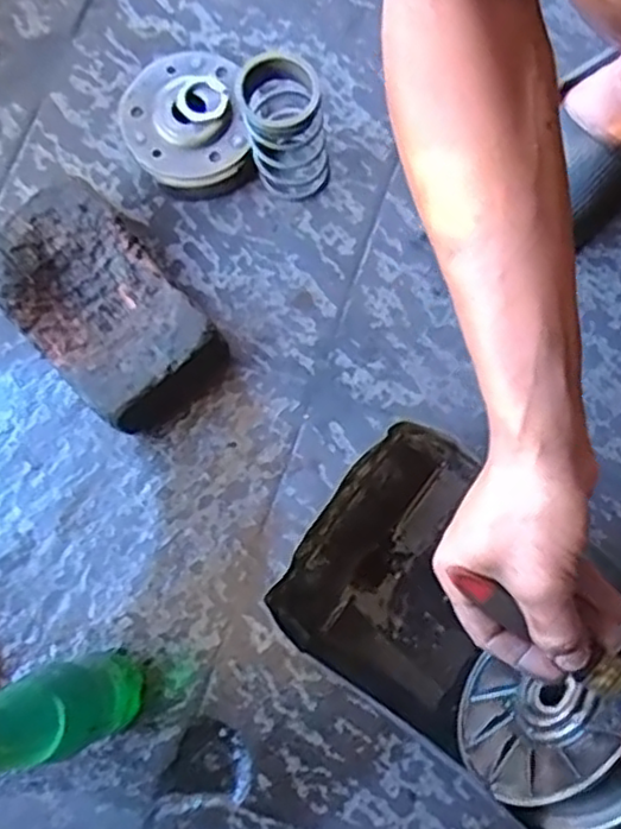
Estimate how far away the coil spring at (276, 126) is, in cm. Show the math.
Edges: (267, 51), (304, 198)
Real size ~ 11.6 cm
Size in pixels = sqrt((304 - 267)**2 + (198 - 51)**2) = 152 px
Focal length ~ 760 px
Distance from the camera = focal length * real size / size in pixels = 760 * 11.6 / 152 = 58.0 cm
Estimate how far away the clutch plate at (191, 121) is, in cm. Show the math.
Edges: (183, 51), (183, 191)
Real size ~ 11.4 cm
Size in pixels = 191 - 51 = 140 px
Distance from the camera = focal length * real size / size in pixels = 760 * 11.4 / 140 = 61.9 cm
